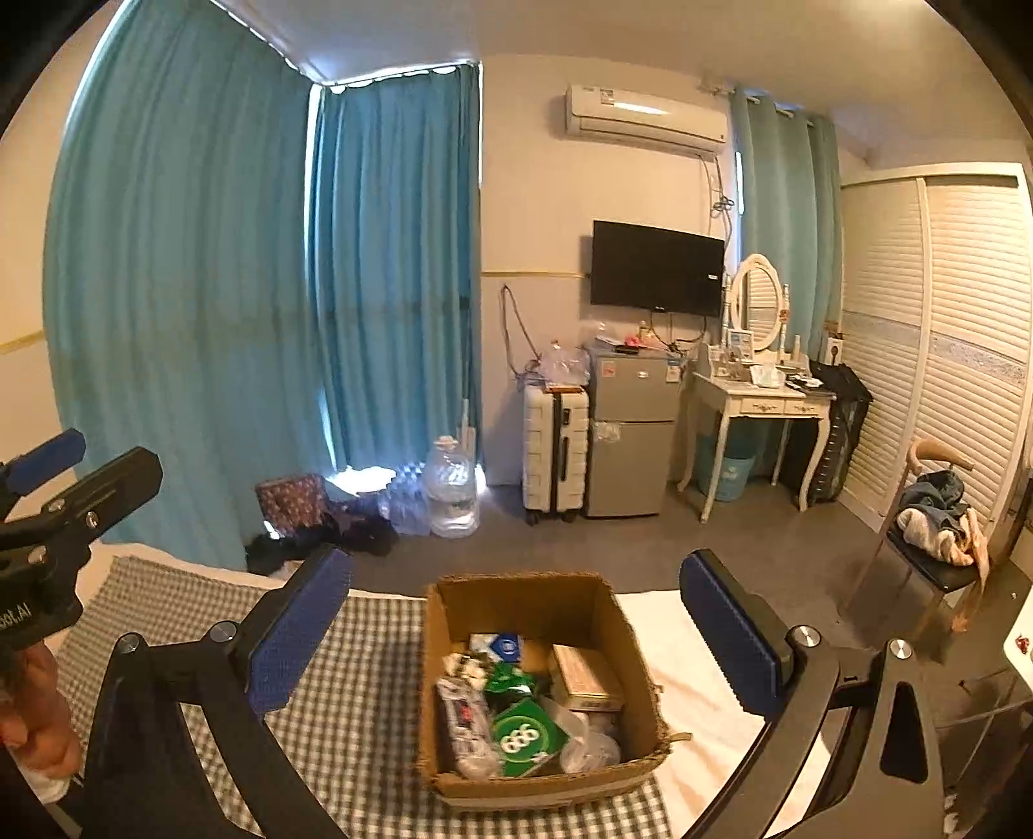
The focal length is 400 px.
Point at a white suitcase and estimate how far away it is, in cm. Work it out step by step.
Position in the image: (554, 417)
Opposite edges: (523, 454), (586, 455)
Size in the image = sqrt((586 - 523)^2 + (455 - 454)^2) = 63 px
Actual size: about 28.4 cm
Depth = focal length * actual size / size in the image = 400 * 28.4 / 63 = 180.3 cm
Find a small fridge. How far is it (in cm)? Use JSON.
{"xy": [633, 392], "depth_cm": 170.3}
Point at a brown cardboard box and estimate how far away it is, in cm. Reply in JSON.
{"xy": [572, 610], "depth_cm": 51.6}
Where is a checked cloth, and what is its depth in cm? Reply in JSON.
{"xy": [346, 729], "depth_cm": 38.4}
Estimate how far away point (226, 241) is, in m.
1.138
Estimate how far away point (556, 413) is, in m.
1.709
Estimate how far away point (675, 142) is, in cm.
157.5
